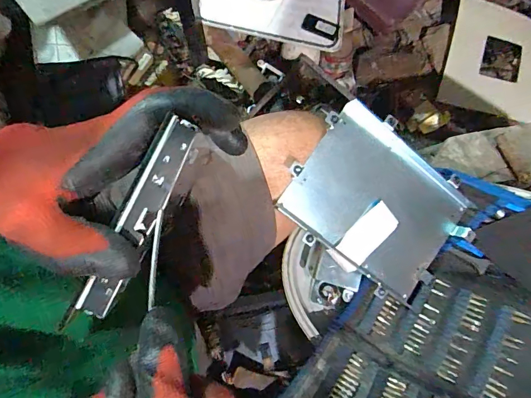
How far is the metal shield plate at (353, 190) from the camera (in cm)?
42.9
